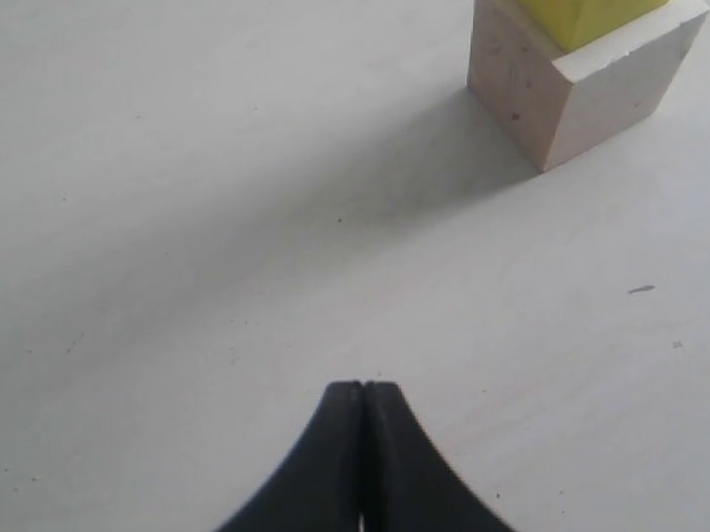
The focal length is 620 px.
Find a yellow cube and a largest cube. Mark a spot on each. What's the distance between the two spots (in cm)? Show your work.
Yellow cube: at (592, 8), depth ≈ 27.3 cm
Largest cube: at (578, 78), depth ≈ 28.8 cm
Gap in the image plane ≈ 2.6 cm
Depth gap = 28.8 − 27.3 = 1.5 cm
Total distance = √(gap in the image plane² + depth gap²) = √(2.6² + 1.5²) = 3.0 cm
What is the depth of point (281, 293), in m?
0.346
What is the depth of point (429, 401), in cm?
31.5
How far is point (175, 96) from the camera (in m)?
0.408
